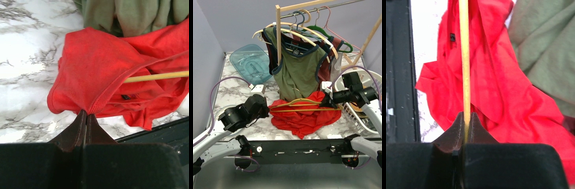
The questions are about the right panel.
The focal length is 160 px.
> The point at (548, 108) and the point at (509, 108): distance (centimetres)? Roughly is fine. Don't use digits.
Six centimetres.
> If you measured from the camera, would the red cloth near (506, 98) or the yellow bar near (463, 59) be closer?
The yellow bar.
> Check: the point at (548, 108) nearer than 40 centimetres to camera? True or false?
True.
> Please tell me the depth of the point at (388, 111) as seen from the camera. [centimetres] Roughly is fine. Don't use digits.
Thirty-five centimetres.
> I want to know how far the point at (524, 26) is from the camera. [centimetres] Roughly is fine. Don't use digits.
Twenty-five centimetres.
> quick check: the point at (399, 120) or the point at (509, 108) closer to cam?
The point at (509, 108).
